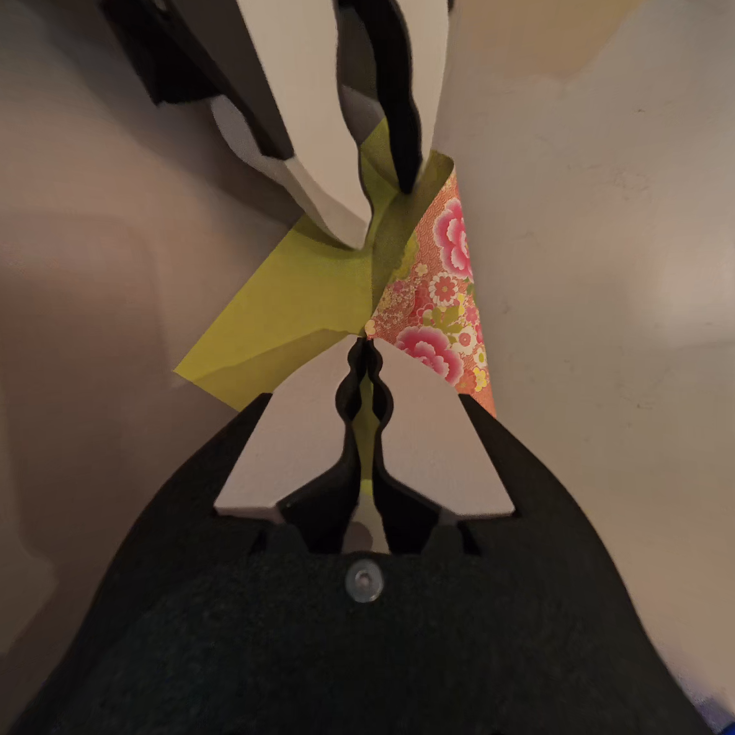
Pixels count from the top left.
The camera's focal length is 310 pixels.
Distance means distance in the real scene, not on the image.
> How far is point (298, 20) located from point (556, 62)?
About 19.8cm
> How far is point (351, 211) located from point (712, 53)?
About 33.9cm
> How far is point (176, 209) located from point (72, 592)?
About 14.7cm
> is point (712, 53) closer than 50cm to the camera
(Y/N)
Y
